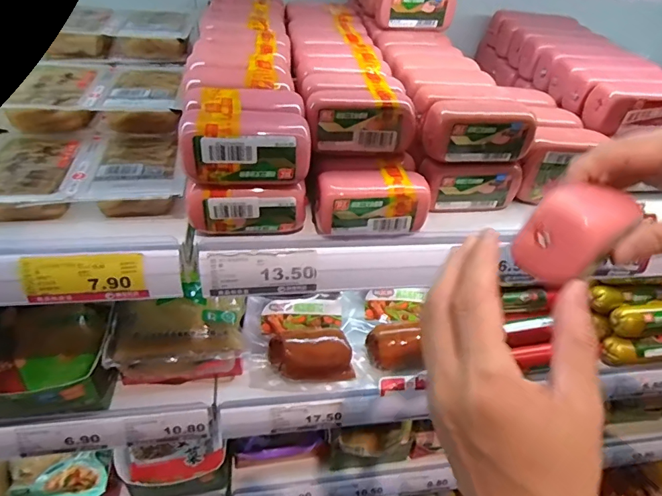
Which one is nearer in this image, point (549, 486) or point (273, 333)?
point (549, 486)

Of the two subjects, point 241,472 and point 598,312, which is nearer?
point 598,312

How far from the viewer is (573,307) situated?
0.225 meters

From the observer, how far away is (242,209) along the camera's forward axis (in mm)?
379

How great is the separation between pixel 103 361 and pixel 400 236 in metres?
0.347

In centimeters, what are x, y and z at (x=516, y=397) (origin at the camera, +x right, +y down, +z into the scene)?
(8.3, 6.7, 19.9)

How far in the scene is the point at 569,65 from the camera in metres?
0.533

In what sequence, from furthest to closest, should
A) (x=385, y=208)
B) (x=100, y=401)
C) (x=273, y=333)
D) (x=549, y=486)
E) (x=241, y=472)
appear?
(x=241, y=472), (x=273, y=333), (x=100, y=401), (x=385, y=208), (x=549, y=486)

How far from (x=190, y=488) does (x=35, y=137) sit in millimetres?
523

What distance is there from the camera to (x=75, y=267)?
368 millimetres

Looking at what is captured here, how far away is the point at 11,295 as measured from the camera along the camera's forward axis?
0.366 metres

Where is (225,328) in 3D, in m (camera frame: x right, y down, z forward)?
(-0.123, 0.094, 0.537)

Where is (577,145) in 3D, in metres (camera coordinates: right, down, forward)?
(0.241, -0.100, 0.430)

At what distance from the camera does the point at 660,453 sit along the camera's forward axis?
796mm

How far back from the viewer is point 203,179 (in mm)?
353

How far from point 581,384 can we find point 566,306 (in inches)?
1.51

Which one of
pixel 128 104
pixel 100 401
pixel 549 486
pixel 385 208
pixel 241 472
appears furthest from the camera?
pixel 241 472

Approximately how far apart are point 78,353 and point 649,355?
2.382 ft

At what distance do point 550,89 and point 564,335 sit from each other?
1.475ft

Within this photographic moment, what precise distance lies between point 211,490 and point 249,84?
58.8cm

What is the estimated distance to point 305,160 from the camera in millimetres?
363

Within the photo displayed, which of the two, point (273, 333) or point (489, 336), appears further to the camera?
point (273, 333)

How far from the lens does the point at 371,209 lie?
15.24 inches
